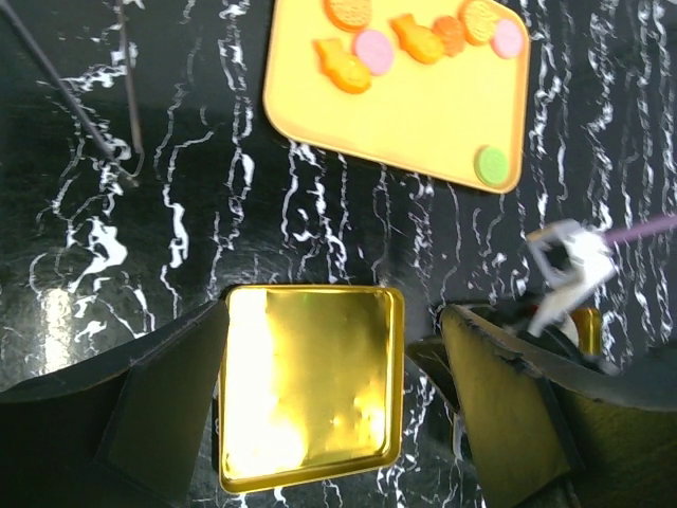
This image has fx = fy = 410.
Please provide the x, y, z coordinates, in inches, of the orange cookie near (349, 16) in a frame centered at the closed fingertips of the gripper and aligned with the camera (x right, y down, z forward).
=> (0.4, -9.9, 9.7)
